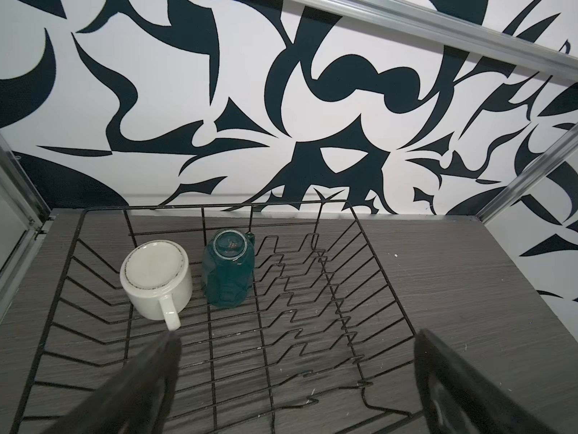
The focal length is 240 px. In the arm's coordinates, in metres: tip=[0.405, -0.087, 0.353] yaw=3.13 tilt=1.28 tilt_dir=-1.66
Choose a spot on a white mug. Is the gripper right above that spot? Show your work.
White mug: pixel (154, 275)
Where the gripper would land: below the picture
Error right in the picture ≈ -0.136 m
Error up in the picture ≈ 0.139 m
Picture right, in the arm's axes = (cos(yaw), sin(yaw)) = (cos(3.13), sin(3.13)) = (-1.000, 0.012)
Picture up, in the arm's axes = (-sin(yaw), cos(yaw)) = (-0.012, -1.000)
Move = error right × picture right + error up × picture up = -0.136 × (-1.000, 0.012) + 0.139 × (-0.012, -1.000) = (0.134, -0.141) m
Target = tip + move = (0.405, -0.087) + (0.134, -0.141) = (0.539, -0.228) m
Length of the move = √(0.134² + (-0.141)²) = 0.195 m
Lined up (within 0.02 m)? 0.195 ≥ 0.02, so no
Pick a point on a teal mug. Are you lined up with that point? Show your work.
Teal mug: pixel (228, 250)
Where the gripper would land: below the picture
Error right in the picture ≈ -0.045 m
Error up in the picture ≈ 0.167 m
Picture right, in the arm's axes = (cos(yaw), sin(yaw)) = (cos(3.13), sin(3.13)) = (-1.000, 0.012)
Picture up, in the arm's axes = (-sin(yaw), cos(yaw)) = (-0.012, -1.000)
Move = error right × picture right + error up × picture up = -0.045 × (-1.000, 0.012) + 0.167 × (-0.012, -1.000) = (0.043, -0.168) m
Target = tip + move = (0.405, -0.087) + (0.043, -0.168) = (0.448, -0.255) m
Length of the move = √(0.043² + (-0.168)²) = 0.173 m
Lined up (within 0.02 m)? 0.173 ≥ 0.02, so no
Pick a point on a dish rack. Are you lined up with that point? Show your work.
Dish rack: pixel (298, 360)
Where the gripper would land: below the picture
Error right in the picture ≈ 0.089 m
Error up in the picture ≈ 0.089 m
Picture right, in the arm's axes = (cos(yaw), sin(yaw)) = (cos(3.13), sin(3.13)) = (-1.000, 0.012)
Picture up, in the arm's axes = (-sin(yaw), cos(yaw)) = (-0.012, -1.000)
Move = error right × picture right + error up × picture up = 0.089 × (-1.000, 0.012) + 0.089 × (-0.012, -1.000) = (-0.090, -0.088) m
Target = tip + move = (0.405, -0.087) + (-0.090, -0.088) = (0.315, -0.175) m
Length of the move = √((-0.090)² + (-0.088)²) = 0.126 m
Lined up (within 0.02 m)? 0.126 ≥ 0.02, so no
